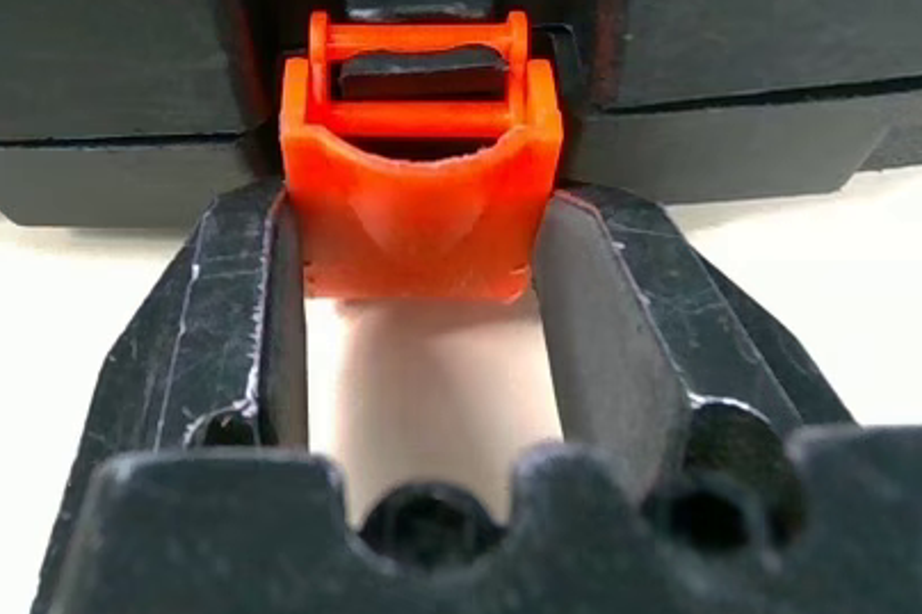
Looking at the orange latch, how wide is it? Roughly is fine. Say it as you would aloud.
three centimetres

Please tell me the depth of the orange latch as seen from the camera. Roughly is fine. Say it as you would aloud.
ten centimetres

